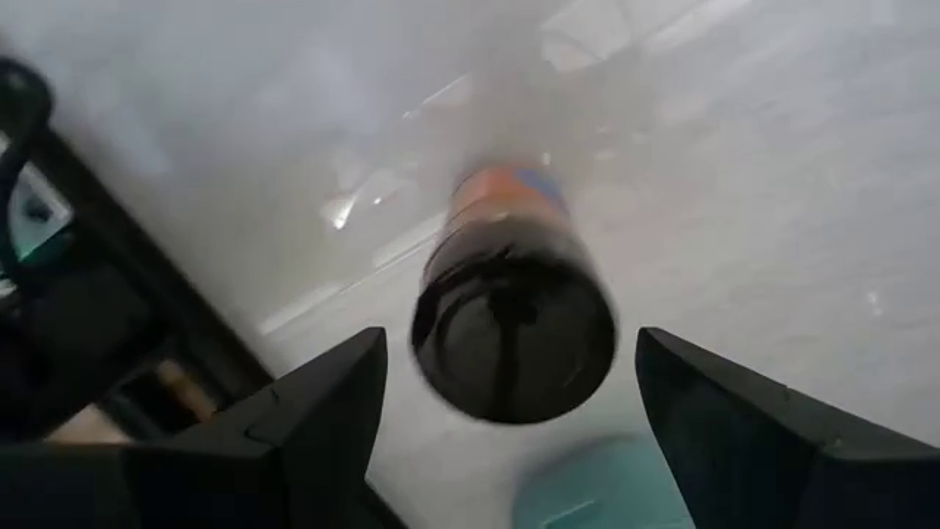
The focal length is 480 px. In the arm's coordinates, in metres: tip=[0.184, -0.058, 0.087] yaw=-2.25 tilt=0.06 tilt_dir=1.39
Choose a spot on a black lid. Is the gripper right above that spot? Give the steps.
Black lid: pixel (513, 331)
Where the gripper would land: (517, 352)
Gap right in the image ≈ -0.002 m
Gap up in the image ≈ 0.009 m
Image right, in the arm's axes = (cos(yaw), sin(yaw)) = (cos(-2.25), sin(-2.25)) = (-0.628, -0.778)
Image up, in the arm's axes = (-sin(yaw), cos(yaw)) = (0.778, -0.628)
Move = gap right · image right + gap up · image up = -0.002 · (-0.628, -0.778) + 0.009 · (0.778, -0.628) = (0.008, -0.004) m
New position = tip + move = (0.184, -0.058) + (0.008, -0.004) = (0.192, -0.062) m
Length of the move = √(0.008² + (-0.004)²) = 0.009 m
Lined up (within 0.02 m)? 0.009 < 0.02, so yes
